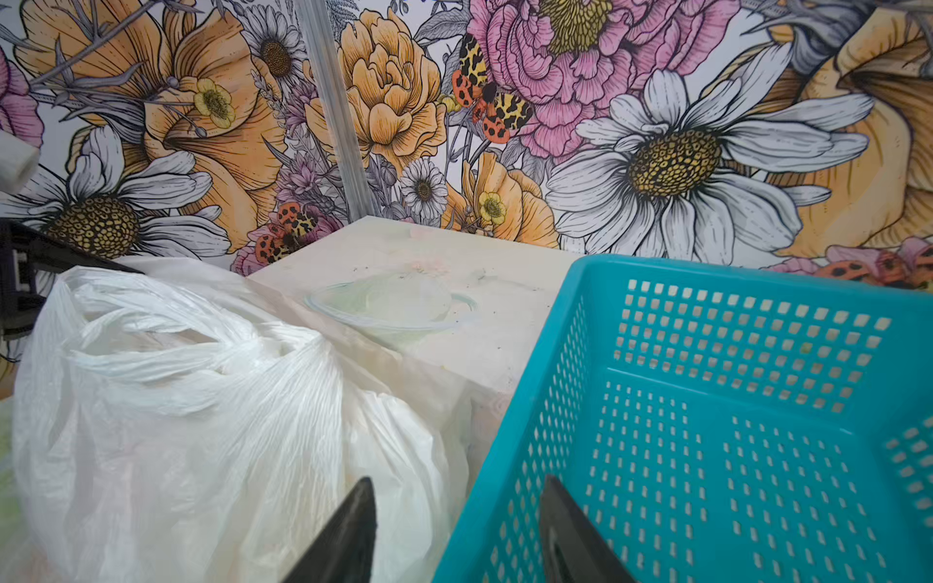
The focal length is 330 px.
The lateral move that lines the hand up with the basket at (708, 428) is 21.2 centimetres to the right.
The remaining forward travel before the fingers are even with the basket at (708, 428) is 13.8 centimetres.
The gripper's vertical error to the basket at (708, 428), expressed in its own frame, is 11.9 centimetres down.
